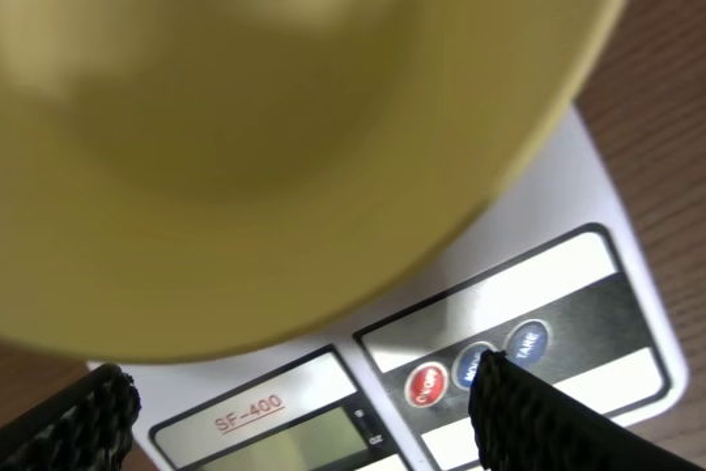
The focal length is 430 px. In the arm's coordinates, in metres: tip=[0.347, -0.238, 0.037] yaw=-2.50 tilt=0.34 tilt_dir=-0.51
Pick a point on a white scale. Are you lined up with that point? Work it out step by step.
White scale: at (344, 399)
Where the gripper would land: (311, 346)
Gap right in the picture ≈ 0.009 m
Gap up in the picture ≈ -0.017 m
Picture right, in the arm's axes = (cos(yaw), sin(yaw)) = (cos(-2.50), sin(-2.50)) = (-0.801, -0.598)
Picture up, in the arm's axes = (-sin(yaw), cos(yaw)) = (0.598, -0.801)
Move = gap right × picture right + gap up × picture up = 0.009 × (-0.801, -0.598) + (-0.017) × (0.598, -0.801) = (-0.017, 0.008) m
New position = tip + move = (0.347, -0.238) + (-0.017, 0.008) = (0.330, -0.230) m
Distance to move = √((-0.017)² + 0.008²) = 0.019 m
Lined up (within 0.02 m)? 0.019 < 0.02, so yes
